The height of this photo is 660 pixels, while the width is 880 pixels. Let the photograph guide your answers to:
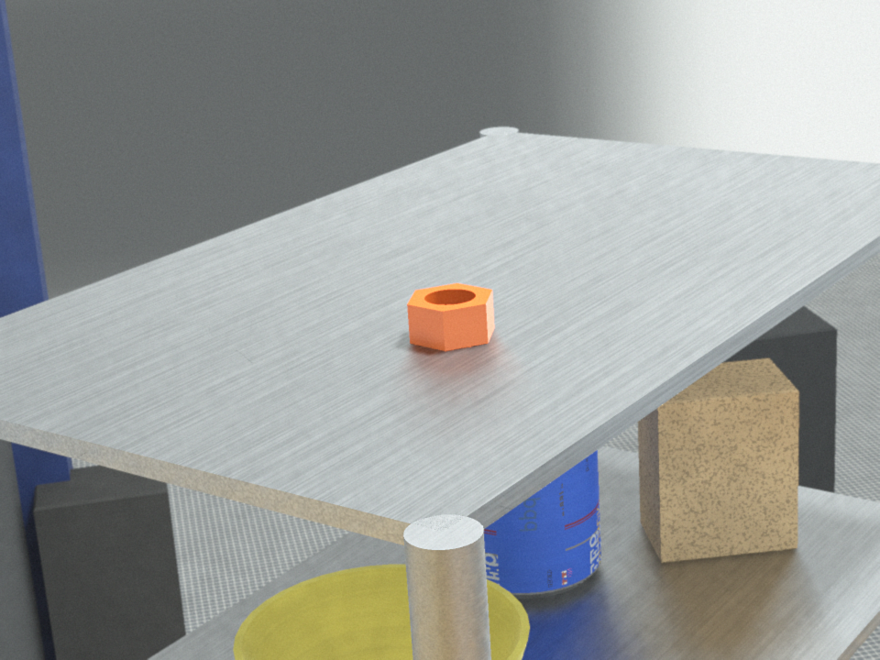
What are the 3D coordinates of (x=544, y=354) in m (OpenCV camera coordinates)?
(0.033, 0.008, 0.519)

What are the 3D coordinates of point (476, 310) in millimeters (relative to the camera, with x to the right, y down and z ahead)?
(12, -6, 527)

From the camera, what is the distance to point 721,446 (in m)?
0.715

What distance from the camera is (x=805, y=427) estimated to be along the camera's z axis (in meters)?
3.289

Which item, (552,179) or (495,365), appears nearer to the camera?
(495,365)

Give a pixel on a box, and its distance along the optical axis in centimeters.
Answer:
(722, 465), 71.8 centimeters

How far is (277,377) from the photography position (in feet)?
1.689

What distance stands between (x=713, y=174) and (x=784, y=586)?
0.591 ft

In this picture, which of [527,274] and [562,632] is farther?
[562,632]

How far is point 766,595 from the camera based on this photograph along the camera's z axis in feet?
2.287

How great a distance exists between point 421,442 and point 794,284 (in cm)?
17.6

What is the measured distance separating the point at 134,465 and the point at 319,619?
0.212 metres

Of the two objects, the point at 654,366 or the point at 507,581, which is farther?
the point at 507,581

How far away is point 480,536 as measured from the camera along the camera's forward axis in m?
0.400

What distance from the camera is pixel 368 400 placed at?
49.1 cm

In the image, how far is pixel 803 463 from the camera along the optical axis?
3.313 meters

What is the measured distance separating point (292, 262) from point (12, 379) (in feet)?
0.459

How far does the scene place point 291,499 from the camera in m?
0.431
